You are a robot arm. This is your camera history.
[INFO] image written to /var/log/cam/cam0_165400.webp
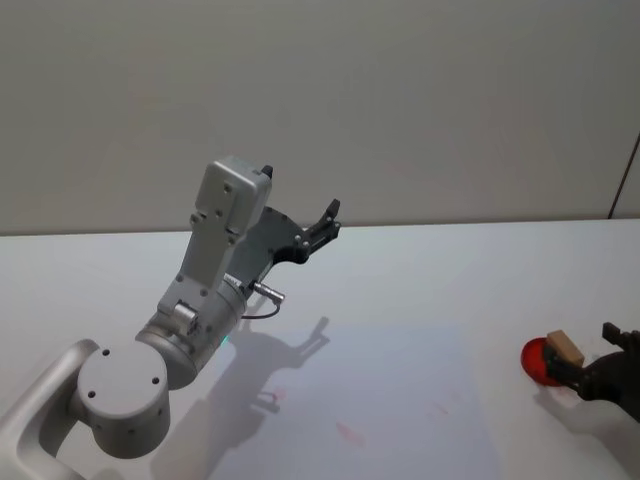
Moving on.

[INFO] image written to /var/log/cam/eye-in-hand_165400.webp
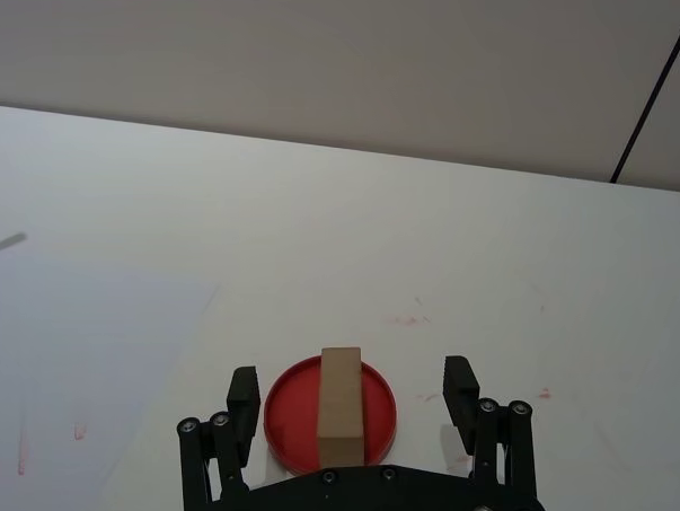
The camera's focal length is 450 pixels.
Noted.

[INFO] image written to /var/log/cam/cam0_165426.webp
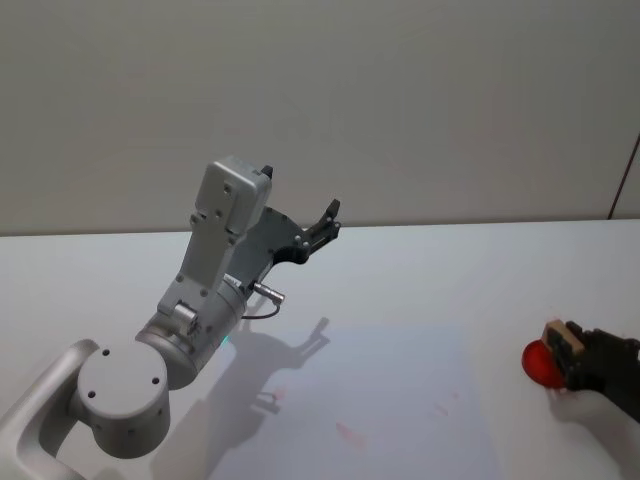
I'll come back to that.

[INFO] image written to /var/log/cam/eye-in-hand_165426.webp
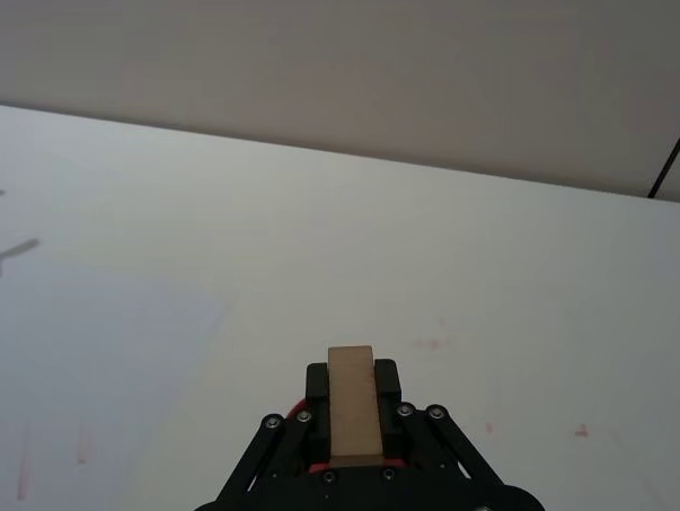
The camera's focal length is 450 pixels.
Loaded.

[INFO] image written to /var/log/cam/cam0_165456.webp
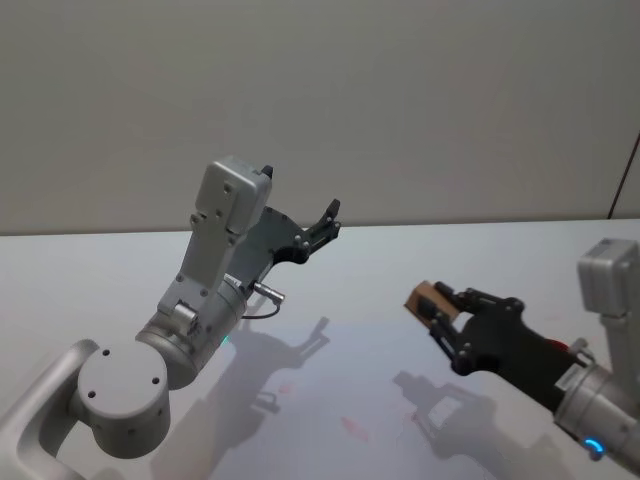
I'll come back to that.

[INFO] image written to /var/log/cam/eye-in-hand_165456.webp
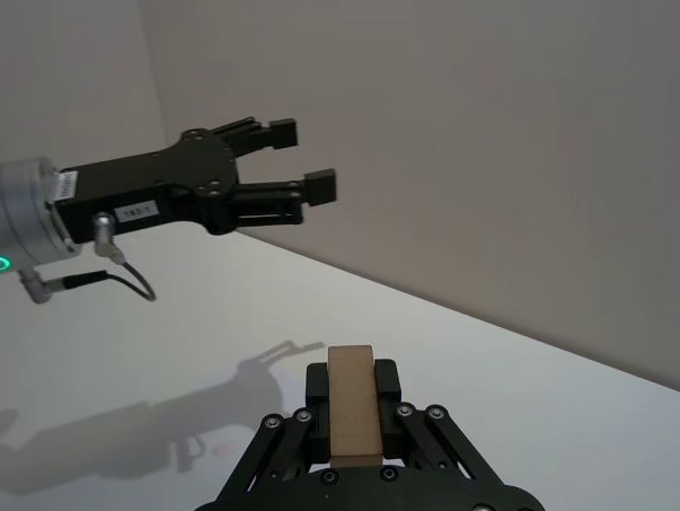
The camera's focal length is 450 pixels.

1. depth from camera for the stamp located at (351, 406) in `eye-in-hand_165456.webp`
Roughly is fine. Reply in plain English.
In camera coordinates, the stamp located at (351, 406) in `eye-in-hand_165456.webp` has a depth of 15 cm.
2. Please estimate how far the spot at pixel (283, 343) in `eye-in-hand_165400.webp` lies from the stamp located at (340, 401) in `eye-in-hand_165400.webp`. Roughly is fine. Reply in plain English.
The actual distance between the spot at pixel (283, 343) in `eye-in-hand_165400.webp` and the stamp located at (340, 401) in `eye-in-hand_165400.webp` is close to 8 cm.
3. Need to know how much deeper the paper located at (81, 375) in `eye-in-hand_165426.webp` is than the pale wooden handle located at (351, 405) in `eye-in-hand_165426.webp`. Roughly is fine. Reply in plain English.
The paper located at (81, 375) in `eye-in-hand_165426.webp` is more remote from the camera than the pale wooden handle located at (351, 405) in `eye-in-hand_165426.webp` by 8 cm.
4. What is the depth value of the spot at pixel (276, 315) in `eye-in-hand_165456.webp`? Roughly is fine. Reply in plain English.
The spot at pixel (276, 315) in `eye-in-hand_165456.webp` lies at roughly 49 cm from the camera.
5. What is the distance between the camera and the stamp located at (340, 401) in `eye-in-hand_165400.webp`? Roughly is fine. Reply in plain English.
The stamp located at (340, 401) in `eye-in-hand_165400.webp` is at a depth of 17 cm.
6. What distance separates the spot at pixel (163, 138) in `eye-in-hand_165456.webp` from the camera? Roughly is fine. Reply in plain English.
Relative to the camera, the spot at pixel (163, 138) in `eye-in-hand_165456.webp` sits at a depth of 75 cm.
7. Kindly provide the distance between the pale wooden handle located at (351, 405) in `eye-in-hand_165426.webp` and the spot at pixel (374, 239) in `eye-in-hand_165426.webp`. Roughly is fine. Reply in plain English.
The direct distance between the pale wooden handle located at (351, 405) in `eye-in-hand_165426.webp` and the spot at pixel (374, 239) in `eye-in-hand_165426.webp` works out to 18 cm.
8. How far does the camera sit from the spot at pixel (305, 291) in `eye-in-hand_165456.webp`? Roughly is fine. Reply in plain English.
The picture puts the spot at pixel (305, 291) in `eye-in-hand_165456.webp` at a depth of 54 cm.
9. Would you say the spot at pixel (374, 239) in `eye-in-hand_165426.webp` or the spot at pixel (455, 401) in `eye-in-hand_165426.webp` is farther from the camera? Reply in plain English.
Comparing the spot at pixel (374, 239) in `eye-in-hand_165426.webp` with the spot at pixel (455, 401) in `eye-in-hand_165426.webp`, the object at greater depth is the spot at pixel (374, 239) in `eye-in-hand_165426.webp`.
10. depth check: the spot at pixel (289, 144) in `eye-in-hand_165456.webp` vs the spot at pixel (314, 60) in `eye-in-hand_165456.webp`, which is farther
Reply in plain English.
Between the spot at pixel (289, 144) in `eye-in-hand_165456.webp` and the spot at pixel (314, 60) in `eye-in-hand_165456.webp`, the object deeper in the scene is the spot at pixel (314, 60) in `eye-in-hand_165456.webp`.
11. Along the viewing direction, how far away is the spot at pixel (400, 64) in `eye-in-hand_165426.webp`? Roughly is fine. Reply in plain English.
The z-distance from the camera to the spot at pixel (400, 64) in `eye-in-hand_165426.webp` is 34 cm.
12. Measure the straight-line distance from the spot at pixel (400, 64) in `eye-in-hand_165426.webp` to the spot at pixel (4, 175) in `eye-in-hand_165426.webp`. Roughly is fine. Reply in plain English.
Going straight from the spot at pixel (400, 64) in `eye-in-hand_165426.webp` to the spot at pixel (4, 175) in `eye-in-hand_165426.webp` covers 35 cm.
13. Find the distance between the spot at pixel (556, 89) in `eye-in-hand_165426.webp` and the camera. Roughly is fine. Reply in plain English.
Seen from the camera, the spot at pixel (556, 89) in `eye-in-hand_165426.webp` lies at a depth of 32 cm.
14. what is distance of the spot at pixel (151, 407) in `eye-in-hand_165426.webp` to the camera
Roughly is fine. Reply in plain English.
The picture puts the spot at pixel (151, 407) in `eye-in-hand_165426.webp` at a depth of 22 cm.
